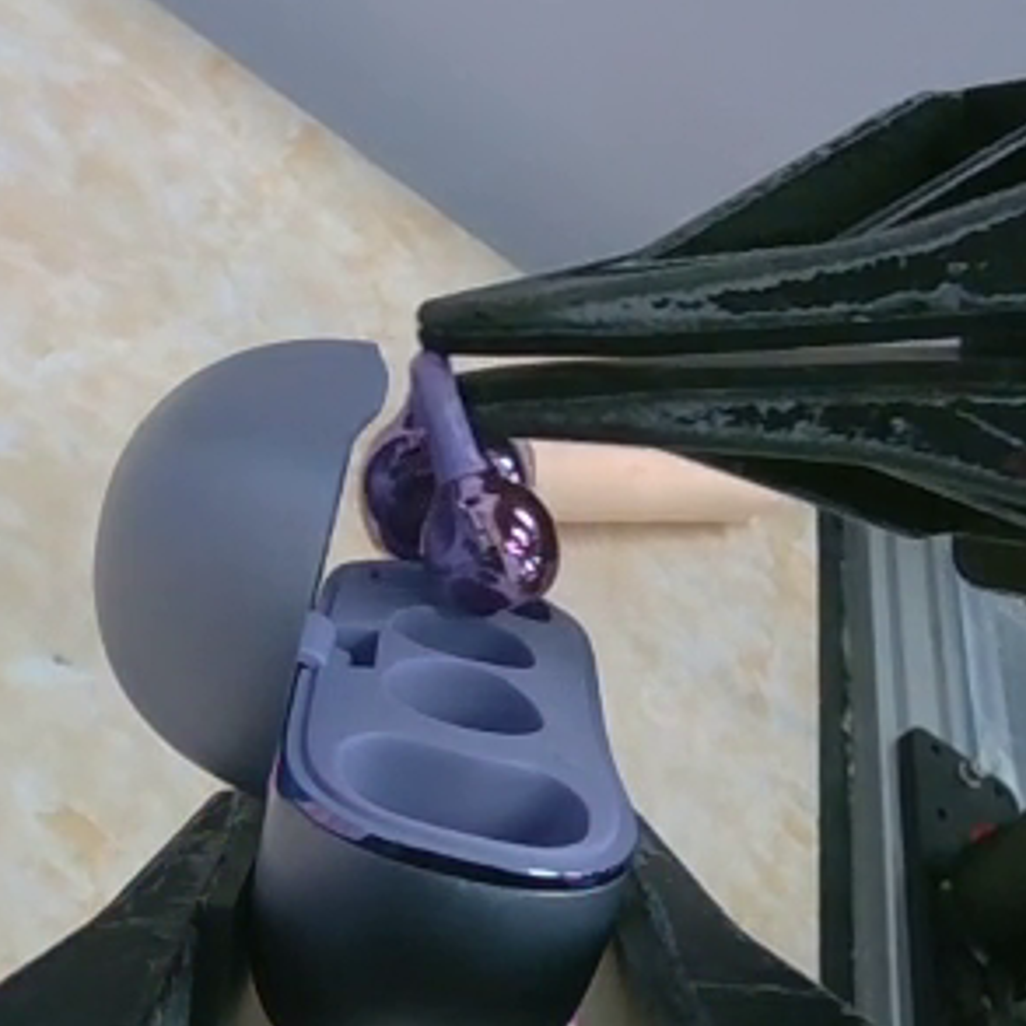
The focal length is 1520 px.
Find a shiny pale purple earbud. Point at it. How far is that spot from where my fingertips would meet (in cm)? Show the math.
Where the fingertips would meet: at (420, 844), depth ≈ 14.9 cm
Shiny pale purple earbud: at (453, 509), depth ≈ 13.7 cm
Forward = object depth − fingertip depth = 13.7 − 14.9 = -1.2 cm
Right of the fingertips ≈ 0.3 cm
Down from the fingertips ≈ -3.2 cm
Total distance = √(forward² + right² + down²) = √((-1.2)² + 0.3² + (-3.2)²) = 3.4 cm
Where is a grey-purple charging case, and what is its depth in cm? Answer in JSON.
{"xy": [400, 716], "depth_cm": 11.7}
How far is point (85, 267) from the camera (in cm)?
55.6
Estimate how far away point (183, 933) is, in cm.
10.6
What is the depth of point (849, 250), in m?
0.13
